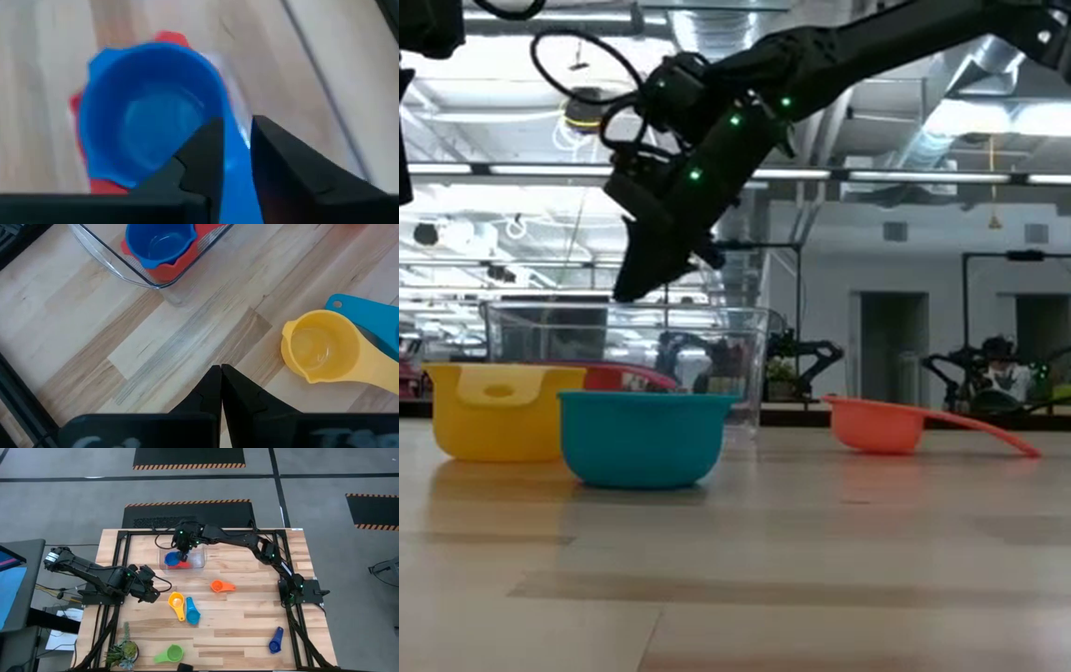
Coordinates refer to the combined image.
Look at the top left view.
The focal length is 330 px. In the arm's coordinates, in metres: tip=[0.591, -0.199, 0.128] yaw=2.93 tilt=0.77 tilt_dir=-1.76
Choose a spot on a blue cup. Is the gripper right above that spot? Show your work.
Blue cup: at (145, 118)
Spot straight below the gripper: (225, 174)
Gap right in the image ≈ -0.050 m
Gap up in the image ≈ 0.029 m
Image right, in the arm's axes = (cos(yaw), sin(yaw)) = (cos(2.93), sin(2.93)) = (-0.978, 0.210)
Image up, in the arm's axes = (-sin(yaw), cos(yaw)) = (-0.210, -0.978)
Move = gap right × image right + gap up × image up = -0.050 × (-0.978, 0.210) + 0.029 × (-0.210, -0.978) = (0.043, -0.039) m
Goal = tip + move = (0.591, -0.199) + (0.043, -0.039) = (0.634, -0.238) m
Length of the move = √(0.043² + (-0.039)²) = 0.058 m
Lined up (within 0.02 m)? 0.058 ≥ 0.02, so no
